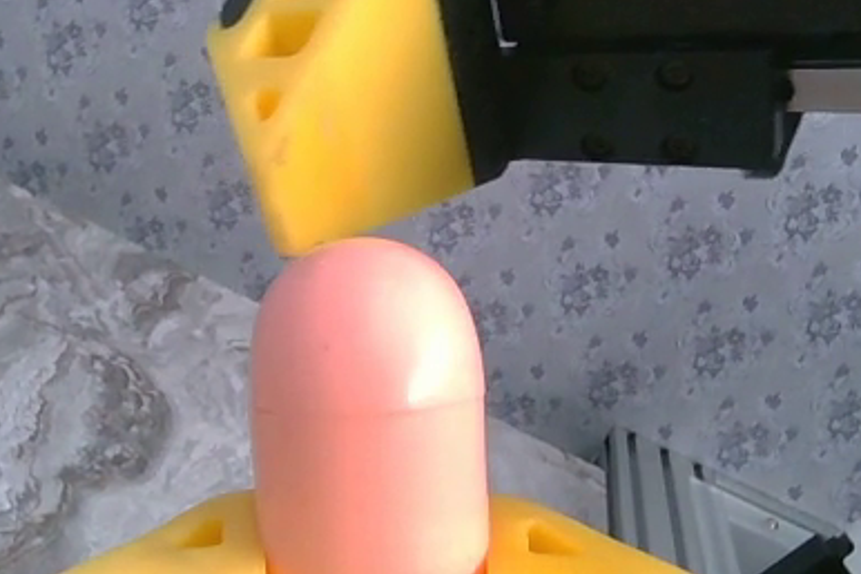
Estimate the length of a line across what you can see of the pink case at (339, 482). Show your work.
True size: about 2.0 cm
Edges: (254, 487), (488, 475)
Size in the image = sqrt((488 - 254)^2 + (487 - 475)^2) = 234 px
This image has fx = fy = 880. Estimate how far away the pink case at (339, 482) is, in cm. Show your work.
Distance from the camera = focal length * true size / size in the image = 880 * 2.0 / 234 = 7.5 cm
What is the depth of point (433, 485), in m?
0.071
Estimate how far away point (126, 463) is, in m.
0.482
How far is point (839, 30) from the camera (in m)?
0.142
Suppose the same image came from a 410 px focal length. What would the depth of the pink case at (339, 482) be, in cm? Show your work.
Distance from the camera = focal length * true size / size in the image = 410 * 2.0 / 234 = 3.5 cm
